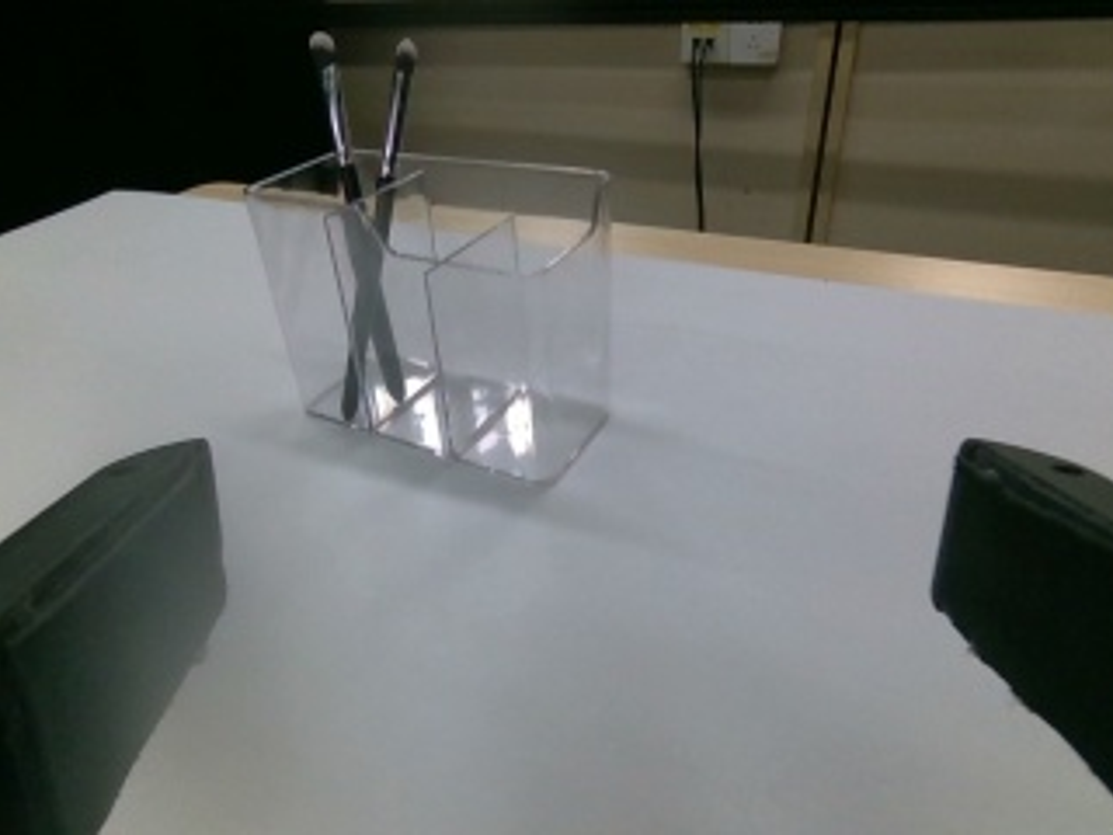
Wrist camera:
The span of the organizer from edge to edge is 0.13 m.
